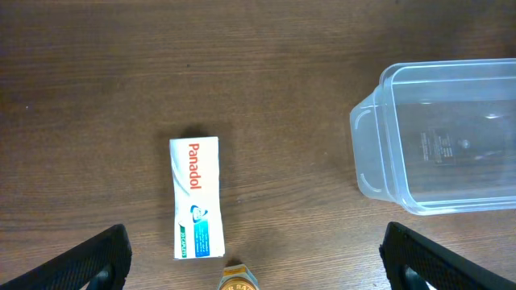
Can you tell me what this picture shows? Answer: A dark wooden surface is seen from above with a white Panadol box, a grey plastic bin and a partly visible rounded object with an orange-brown top, while two black gripper fingers reach in from the bottom corners.
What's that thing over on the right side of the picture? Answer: A grey plastic bin
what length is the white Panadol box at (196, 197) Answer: Around 4.7 in.
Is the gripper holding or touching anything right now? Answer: No, the gripper is open and isn't holding anything.
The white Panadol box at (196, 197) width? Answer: Around 1.8 in.
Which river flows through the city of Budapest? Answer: The Danube flows through Budapest.
